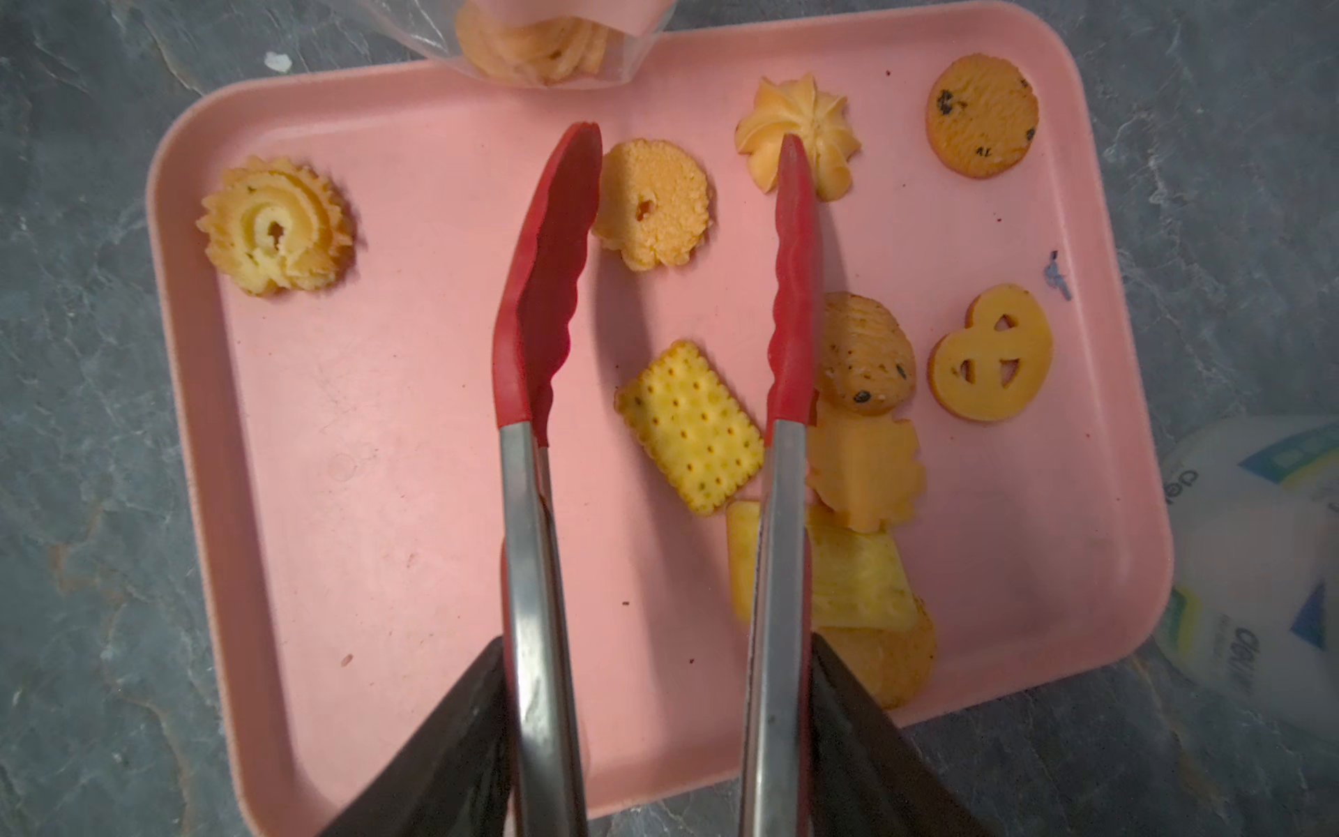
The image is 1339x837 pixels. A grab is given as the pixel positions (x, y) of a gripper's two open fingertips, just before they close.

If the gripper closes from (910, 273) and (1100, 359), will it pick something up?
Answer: No

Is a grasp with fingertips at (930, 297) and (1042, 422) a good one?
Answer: Yes

